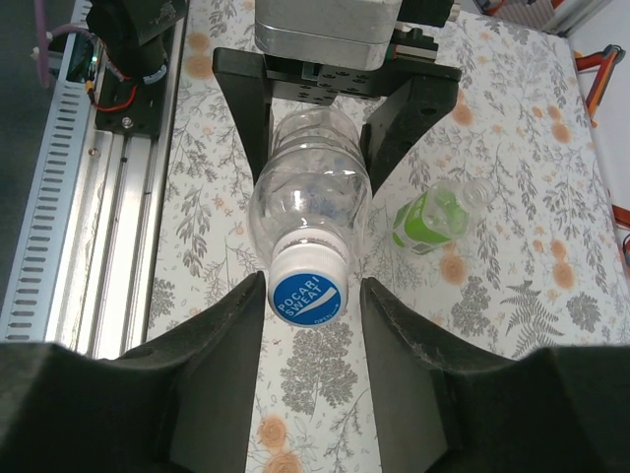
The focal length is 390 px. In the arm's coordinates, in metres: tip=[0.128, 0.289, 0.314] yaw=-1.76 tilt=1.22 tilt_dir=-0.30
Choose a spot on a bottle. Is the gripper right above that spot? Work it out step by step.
Bottle: pixel (311, 197)
Spot straight below the gripper: (312, 284)
Error right in the picture ≈ 0.002 m
Error up in the picture ≈ 0.040 m
Picture right, in the arm's axes = (cos(yaw), sin(yaw)) = (cos(-1.76), sin(-1.76)) = (-0.188, -0.982)
Picture up, in the arm's axes = (-sin(yaw), cos(yaw)) = (0.982, -0.188)
Move = error right × picture right + error up × picture up = 0.002 × (-0.188, -0.982) + 0.040 × (0.982, -0.188) = (0.039, -0.009) m
Target = tip + move = (0.128, 0.289) + (0.039, -0.009) = (0.167, 0.280) m
Length of the move = √(0.039² + (-0.009)²) = 0.040 m
Lined up (within 0.02 m)? 0.040 ≥ 0.02, so no
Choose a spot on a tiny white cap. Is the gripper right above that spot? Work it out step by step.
Tiny white cap: pixel (309, 271)
Spot straight below the gripper: (312, 284)
Error right in the picture ≈ -0.006 m
Error up in the picture ≈ 0.001 m
Picture right, in the arm's axes = (cos(yaw), sin(yaw)) = (cos(-1.76), sin(-1.76)) = (-0.188, -0.982)
Picture up, in the arm's axes = (-sin(yaw), cos(yaw)) = (0.982, -0.188)
Move = error right × picture right + error up × picture up = -0.006 × (-0.188, -0.982) + 0.001 × (0.982, -0.188) = (0.002, 0.006) m
Target = tip + move = (0.128, 0.289) + (0.002, 0.006) = (0.130, 0.295) m
Length of the move = √(0.002² + 0.006²) = 0.006 m
Lined up (within 0.02 m)? 0.006 < 0.02, so yes
